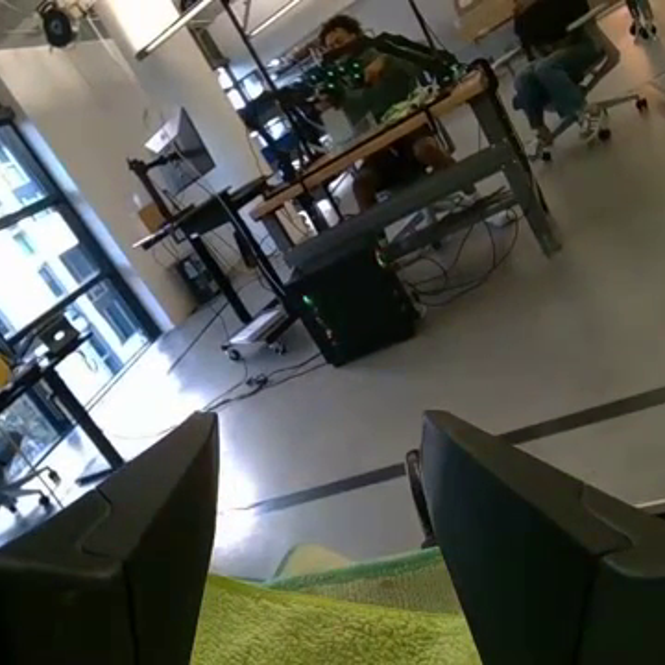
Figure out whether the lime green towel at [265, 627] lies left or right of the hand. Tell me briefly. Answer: Hmm, left.
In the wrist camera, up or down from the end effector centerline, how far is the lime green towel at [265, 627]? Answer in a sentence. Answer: Offset is 99 mm down.
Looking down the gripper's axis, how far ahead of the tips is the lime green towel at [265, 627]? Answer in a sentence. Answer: The lime green towel at [265, 627] is 51 mm ahead.
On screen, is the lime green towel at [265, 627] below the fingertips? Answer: Yes.
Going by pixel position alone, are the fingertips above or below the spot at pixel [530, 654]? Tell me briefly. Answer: The fingertips appear above the spot at pixel [530, 654] in the frame.
